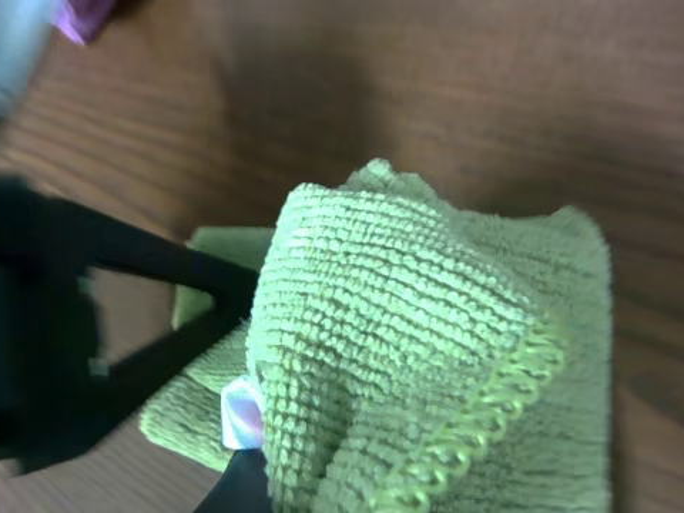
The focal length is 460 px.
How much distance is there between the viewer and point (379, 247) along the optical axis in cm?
8.7

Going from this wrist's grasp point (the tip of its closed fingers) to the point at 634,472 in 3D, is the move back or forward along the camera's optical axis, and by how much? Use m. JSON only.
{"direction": "forward", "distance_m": 0.058}

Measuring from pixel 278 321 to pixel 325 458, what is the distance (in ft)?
0.09

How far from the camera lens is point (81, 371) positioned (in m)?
0.12

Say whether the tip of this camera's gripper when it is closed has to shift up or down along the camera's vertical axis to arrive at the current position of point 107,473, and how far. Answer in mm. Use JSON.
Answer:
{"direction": "down", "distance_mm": 72}

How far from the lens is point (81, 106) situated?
28.3 cm

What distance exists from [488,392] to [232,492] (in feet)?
0.13

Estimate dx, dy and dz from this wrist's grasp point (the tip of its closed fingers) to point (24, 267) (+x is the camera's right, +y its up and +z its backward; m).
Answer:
(-0.065, 0.032, -0.008)

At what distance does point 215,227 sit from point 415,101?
0.11m

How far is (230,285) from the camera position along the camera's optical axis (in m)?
0.17

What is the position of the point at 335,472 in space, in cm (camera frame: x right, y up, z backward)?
(-0.1, -3.1, -6.7)

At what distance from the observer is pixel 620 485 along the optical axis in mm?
152

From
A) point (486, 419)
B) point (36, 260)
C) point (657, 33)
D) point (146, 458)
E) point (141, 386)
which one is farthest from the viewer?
point (146, 458)

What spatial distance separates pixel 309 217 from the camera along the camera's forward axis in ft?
0.32

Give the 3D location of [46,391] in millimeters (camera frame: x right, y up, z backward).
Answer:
(-72, -33, -106)

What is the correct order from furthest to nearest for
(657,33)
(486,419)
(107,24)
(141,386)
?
(107,24) → (657,33) → (141,386) → (486,419)

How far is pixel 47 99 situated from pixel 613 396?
0.36 meters

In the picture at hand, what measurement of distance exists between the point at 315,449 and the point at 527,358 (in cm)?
3.6

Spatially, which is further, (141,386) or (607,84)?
(607,84)

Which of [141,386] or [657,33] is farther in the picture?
[657,33]

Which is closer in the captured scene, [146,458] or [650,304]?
[650,304]

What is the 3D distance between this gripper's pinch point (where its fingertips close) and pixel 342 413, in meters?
0.02

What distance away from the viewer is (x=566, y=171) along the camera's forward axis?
17.9 centimetres

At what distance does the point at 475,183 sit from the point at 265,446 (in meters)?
0.15

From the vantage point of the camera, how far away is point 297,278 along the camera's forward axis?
92 mm

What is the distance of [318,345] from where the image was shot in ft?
0.28

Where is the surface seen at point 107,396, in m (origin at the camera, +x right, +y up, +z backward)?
(-0.065, -0.039, -0.122)
